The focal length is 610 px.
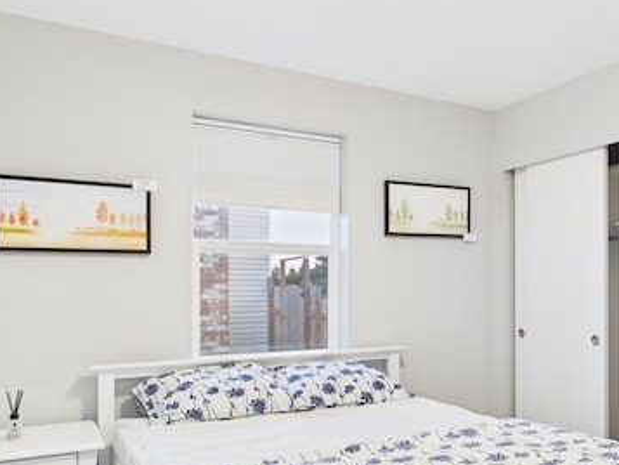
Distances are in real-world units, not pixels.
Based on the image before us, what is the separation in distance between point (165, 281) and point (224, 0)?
1367mm

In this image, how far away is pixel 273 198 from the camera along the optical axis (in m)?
3.58

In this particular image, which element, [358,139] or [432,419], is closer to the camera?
[432,419]

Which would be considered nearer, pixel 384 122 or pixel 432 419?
pixel 432 419

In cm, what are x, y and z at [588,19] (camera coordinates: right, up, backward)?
(128, 97, -271)

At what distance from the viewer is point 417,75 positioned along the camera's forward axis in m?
3.54

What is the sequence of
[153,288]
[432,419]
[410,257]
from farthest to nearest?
[410,257] → [153,288] → [432,419]

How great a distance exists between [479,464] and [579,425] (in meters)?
1.78

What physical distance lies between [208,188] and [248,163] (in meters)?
0.27

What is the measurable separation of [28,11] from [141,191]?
900mm

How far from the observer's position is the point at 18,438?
2.63 meters

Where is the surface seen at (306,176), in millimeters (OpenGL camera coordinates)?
(-8, 327, -3675)

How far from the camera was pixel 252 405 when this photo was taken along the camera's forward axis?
2.84m

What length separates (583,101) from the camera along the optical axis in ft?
11.2

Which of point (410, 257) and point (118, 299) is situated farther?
point (410, 257)

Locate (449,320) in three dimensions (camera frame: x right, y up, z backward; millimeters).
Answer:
(923, -575, -3911)

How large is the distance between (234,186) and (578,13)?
195 cm

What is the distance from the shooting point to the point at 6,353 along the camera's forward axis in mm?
2905

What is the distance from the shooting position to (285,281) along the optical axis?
3.64 meters

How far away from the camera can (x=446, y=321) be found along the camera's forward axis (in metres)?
3.90

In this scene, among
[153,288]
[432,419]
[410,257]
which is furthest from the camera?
[410,257]

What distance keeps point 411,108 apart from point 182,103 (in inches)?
56.0

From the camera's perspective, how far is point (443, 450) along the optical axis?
211cm
